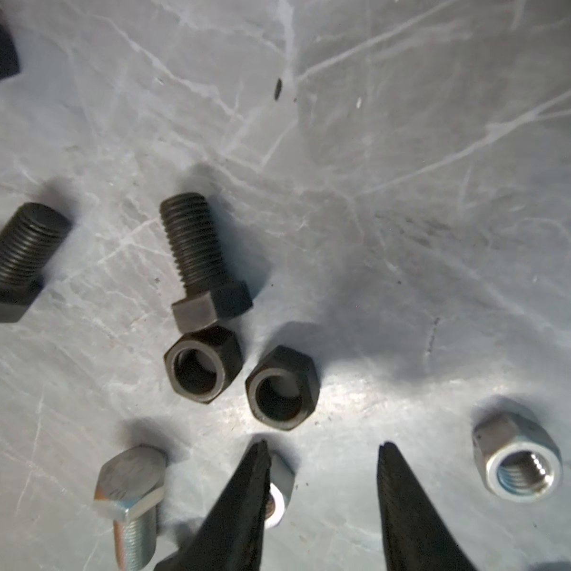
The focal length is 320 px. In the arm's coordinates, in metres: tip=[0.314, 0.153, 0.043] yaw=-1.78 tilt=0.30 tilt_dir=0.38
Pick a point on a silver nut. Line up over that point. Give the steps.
Silver nut: at (284, 482)
Going straight down, the gripper lands at: (333, 401)
Offset right in the image: about -0.017 m
Offset up in the image: about -0.030 m
Image right, in the arm's axes = (cos(yaw), sin(yaw)) = (cos(-1.78), sin(-1.78)) = (-0.208, -0.978)
Image up, in the arm's axes = (-sin(yaw), cos(yaw)) = (0.978, -0.208)
Move = offset right * image right + offset up * image up = -0.017 * (-0.208, -0.978) + (-0.030) * (0.978, -0.208) = (-0.026, 0.023) m
Goal = tip + move = (0.314, 0.153) + (-0.026, 0.023) = (0.288, 0.176) m
Length of the move = sqrt((-0.026)^2 + 0.023^2) = 0.035 m
Lined up to begin with (within 0.02 m)? 0.035 >= 0.02, so no
